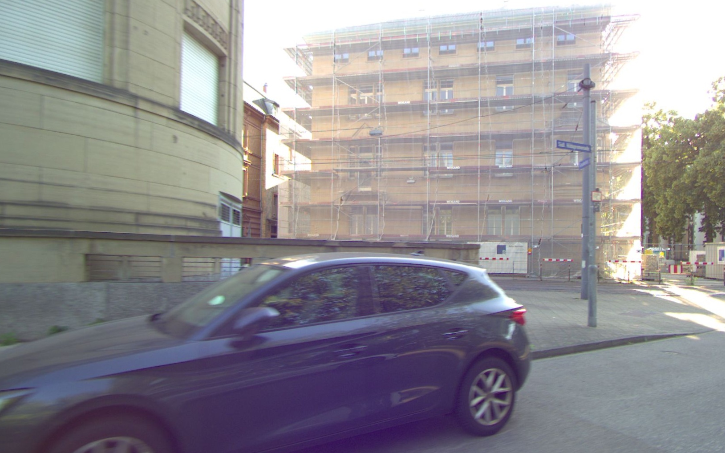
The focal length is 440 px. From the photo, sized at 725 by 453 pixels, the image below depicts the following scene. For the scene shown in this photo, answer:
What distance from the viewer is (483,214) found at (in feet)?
90.5

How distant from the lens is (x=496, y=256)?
25.1m

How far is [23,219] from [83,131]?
62.0 inches

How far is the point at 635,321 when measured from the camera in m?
9.32

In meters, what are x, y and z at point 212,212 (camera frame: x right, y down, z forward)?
(-3.27, -0.28, 9.72)

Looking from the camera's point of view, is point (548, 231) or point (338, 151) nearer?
point (548, 231)

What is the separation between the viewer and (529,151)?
83.5 feet

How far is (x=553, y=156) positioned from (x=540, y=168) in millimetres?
1055

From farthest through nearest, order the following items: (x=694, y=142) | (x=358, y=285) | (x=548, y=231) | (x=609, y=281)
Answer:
(x=694, y=142) → (x=548, y=231) → (x=609, y=281) → (x=358, y=285)

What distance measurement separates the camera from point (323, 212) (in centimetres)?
3012

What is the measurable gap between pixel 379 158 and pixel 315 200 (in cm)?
498

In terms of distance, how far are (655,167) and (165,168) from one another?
166 ft

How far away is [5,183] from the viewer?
6531mm

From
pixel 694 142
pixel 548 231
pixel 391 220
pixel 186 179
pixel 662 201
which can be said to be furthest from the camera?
pixel 662 201

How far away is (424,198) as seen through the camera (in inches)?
1059

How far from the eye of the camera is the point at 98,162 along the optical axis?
7.42m

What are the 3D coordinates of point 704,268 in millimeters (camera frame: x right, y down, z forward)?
(21380, 2520, 26509)

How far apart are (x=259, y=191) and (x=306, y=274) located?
36255mm

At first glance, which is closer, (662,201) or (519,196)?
(519,196)

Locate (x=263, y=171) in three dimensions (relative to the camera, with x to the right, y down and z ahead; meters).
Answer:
(-8.51, -4.51, 38.33)

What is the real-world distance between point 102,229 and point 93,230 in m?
0.11

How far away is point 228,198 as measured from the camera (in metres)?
11.3

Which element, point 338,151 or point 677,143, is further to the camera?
point 677,143
